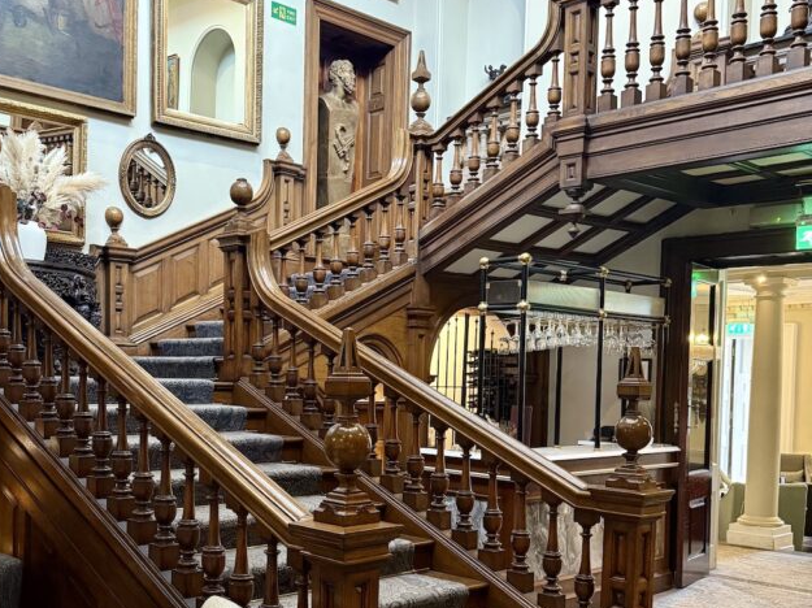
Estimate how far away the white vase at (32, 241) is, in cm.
534.0
